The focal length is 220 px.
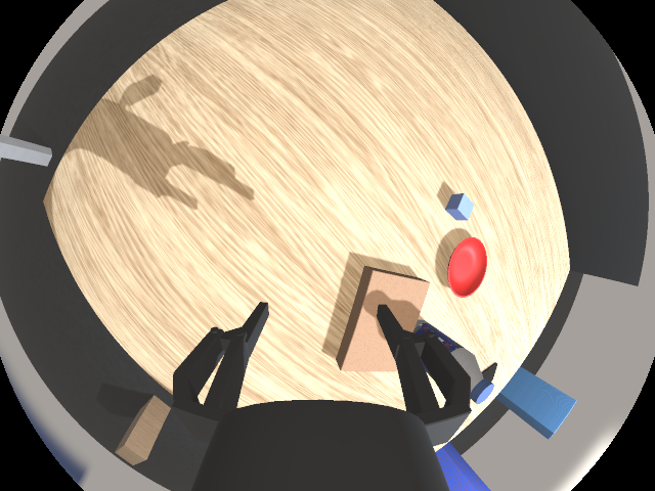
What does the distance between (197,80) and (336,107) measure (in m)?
0.22

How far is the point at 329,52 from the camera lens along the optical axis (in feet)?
0.80

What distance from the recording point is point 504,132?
325 millimetres

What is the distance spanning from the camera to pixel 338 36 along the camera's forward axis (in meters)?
0.24

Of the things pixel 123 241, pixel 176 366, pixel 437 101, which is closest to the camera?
pixel 123 241

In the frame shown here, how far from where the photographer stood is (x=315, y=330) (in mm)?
286

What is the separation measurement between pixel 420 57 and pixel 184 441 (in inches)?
106.86

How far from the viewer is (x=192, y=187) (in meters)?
0.23

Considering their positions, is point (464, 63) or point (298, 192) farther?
point (464, 63)

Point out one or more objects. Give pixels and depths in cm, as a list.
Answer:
- box (363, 323): 26.4 cm
- cube (460, 207): 27.7 cm
- bowl (467, 267): 32.3 cm

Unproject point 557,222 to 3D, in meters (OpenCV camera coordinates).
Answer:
(0.753, -0.075, 0.411)

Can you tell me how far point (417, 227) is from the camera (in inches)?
11.76

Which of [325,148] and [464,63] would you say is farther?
[464,63]

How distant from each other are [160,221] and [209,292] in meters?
0.12

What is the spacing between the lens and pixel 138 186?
0.22 metres

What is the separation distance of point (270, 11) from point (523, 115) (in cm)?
66.9

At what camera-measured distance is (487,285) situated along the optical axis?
1.137ft

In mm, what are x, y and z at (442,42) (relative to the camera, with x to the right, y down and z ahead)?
(259, -457, 277)
